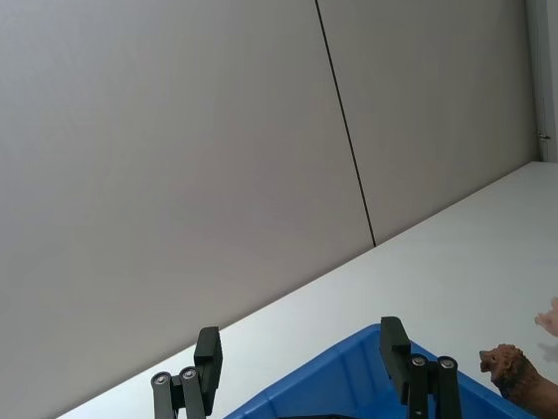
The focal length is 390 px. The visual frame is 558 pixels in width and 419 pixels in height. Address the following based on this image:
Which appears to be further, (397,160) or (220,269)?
(397,160)

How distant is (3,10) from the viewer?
390 mm

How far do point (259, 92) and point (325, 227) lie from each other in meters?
0.225

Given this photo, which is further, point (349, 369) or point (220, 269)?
point (220, 269)

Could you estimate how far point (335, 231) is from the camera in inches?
24.21

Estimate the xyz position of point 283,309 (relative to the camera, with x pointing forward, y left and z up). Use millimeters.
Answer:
(553, -7, -139)

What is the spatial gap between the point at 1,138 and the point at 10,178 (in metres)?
0.042

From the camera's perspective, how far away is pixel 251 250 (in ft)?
1.819

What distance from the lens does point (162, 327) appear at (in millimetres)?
513

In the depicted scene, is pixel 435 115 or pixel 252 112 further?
pixel 435 115

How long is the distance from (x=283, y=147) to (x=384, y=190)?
0.198 m

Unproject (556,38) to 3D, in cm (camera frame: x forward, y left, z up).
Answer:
(66.7, -48.0, 29.6)

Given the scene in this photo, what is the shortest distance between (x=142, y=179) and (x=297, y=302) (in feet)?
0.882

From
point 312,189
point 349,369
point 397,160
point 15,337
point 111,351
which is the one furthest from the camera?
point 397,160

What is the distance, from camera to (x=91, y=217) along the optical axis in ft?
1.491

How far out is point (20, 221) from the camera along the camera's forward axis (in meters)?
0.423

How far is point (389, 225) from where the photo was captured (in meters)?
0.662

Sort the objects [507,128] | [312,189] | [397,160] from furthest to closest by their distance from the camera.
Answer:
[507,128] → [397,160] → [312,189]

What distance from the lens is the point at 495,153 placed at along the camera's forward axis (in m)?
0.744

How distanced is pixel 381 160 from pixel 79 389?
1.734 feet

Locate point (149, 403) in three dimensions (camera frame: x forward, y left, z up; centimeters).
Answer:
(44.6, 14.7, -22.0)

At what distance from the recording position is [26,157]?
1.375 ft

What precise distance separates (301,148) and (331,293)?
0.688 ft
